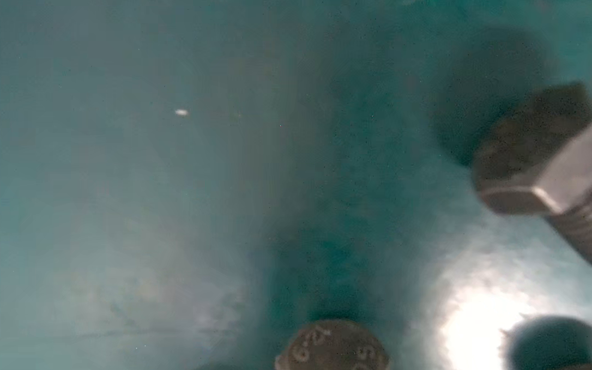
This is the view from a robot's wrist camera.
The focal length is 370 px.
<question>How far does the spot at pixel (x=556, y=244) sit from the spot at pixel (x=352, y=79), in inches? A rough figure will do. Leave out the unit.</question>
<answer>2</answer>
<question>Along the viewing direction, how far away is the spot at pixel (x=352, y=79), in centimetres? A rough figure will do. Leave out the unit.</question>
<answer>8</answer>
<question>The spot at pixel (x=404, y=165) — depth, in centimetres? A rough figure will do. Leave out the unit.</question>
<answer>8</answer>
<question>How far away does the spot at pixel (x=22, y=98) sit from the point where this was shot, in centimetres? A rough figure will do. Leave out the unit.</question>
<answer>9</answer>
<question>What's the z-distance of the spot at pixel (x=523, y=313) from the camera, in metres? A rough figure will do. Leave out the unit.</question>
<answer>0.08</answer>
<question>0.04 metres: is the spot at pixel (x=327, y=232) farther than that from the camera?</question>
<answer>Yes.</answer>
